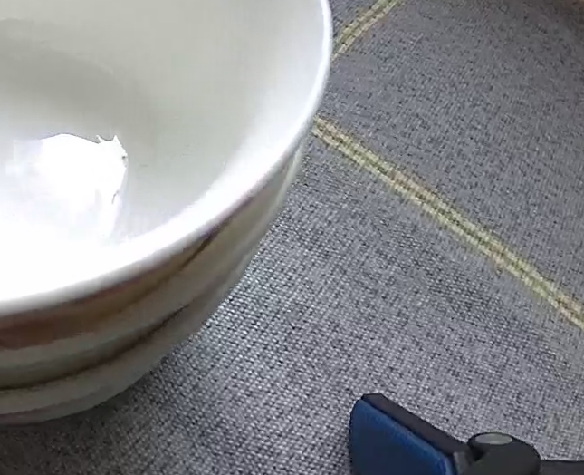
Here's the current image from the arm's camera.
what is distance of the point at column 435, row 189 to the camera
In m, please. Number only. 0.208
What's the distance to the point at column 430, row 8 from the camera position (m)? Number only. 0.263
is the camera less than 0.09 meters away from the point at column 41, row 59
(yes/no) No.
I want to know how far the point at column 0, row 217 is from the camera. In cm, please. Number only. 12.2
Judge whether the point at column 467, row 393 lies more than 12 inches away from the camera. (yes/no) No.
